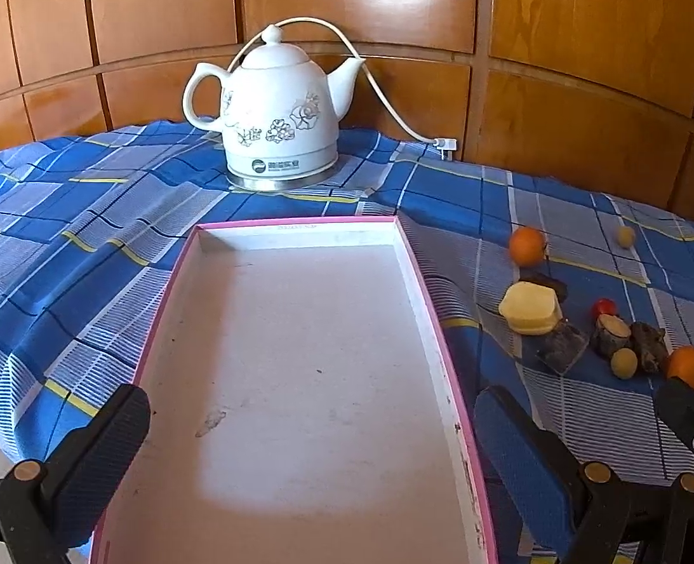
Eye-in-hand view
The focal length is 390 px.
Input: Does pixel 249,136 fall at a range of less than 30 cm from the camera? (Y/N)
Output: N
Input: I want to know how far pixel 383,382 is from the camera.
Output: roughly 24.5 cm
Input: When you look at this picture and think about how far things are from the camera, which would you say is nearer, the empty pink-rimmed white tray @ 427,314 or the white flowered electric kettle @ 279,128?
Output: the empty pink-rimmed white tray
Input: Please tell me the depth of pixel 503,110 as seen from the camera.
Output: roughly 51.3 cm
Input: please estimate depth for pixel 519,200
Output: roughly 46.6 cm
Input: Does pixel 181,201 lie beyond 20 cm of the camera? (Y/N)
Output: Y
